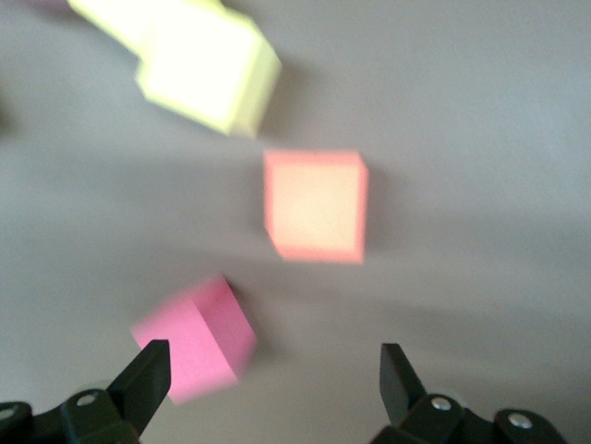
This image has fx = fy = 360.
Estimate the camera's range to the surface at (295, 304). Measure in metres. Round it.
around 0.31 m
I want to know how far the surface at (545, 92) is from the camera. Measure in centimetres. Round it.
around 24 cm
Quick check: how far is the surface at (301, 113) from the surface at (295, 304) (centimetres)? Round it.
around 16 cm
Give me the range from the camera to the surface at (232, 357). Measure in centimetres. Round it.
around 27 cm
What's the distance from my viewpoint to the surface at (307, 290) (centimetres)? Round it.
around 30 cm
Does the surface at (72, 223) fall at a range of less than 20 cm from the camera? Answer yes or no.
no
